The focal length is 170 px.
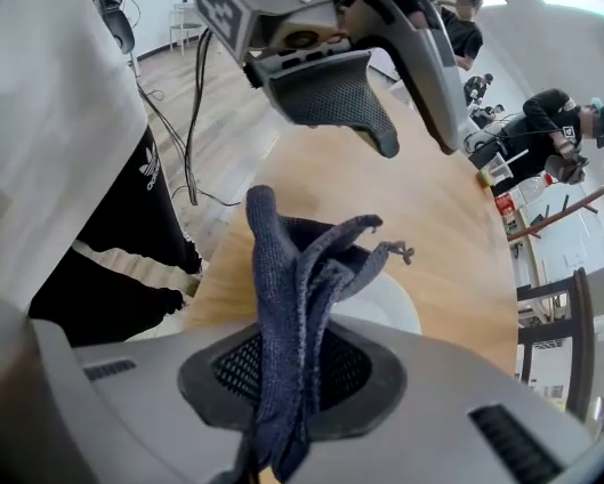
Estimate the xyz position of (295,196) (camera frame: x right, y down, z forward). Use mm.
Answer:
(-7, -45, 167)

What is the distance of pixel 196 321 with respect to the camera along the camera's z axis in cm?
10.5

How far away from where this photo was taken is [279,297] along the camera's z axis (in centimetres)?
8.2

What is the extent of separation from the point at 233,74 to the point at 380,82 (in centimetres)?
322.6

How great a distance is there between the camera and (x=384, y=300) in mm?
152

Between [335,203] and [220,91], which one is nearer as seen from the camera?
[335,203]

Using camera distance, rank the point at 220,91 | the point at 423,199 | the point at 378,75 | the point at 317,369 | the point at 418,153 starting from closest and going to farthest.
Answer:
the point at 317,369
the point at 423,199
the point at 418,153
the point at 220,91
the point at 378,75

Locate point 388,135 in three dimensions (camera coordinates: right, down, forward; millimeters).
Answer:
(75, -89, 123)

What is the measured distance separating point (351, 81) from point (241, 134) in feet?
4.557

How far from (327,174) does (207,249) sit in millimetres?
875

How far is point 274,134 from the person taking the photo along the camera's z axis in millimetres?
1256

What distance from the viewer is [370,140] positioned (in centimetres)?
13.5

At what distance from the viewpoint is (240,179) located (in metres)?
1.040

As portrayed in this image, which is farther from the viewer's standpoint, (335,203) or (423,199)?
(423,199)

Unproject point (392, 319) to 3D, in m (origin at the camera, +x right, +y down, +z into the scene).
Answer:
(0.086, 0.074, 0.150)

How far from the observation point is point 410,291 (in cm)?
17.6

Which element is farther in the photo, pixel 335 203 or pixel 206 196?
pixel 206 196

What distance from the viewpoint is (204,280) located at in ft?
0.378

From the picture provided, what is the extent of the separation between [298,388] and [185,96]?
2029 mm

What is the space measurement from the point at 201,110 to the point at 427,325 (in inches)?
71.99

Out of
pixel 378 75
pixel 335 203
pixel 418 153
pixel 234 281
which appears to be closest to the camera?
pixel 234 281

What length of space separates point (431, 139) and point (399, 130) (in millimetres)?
163

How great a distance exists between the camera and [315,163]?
19.0cm
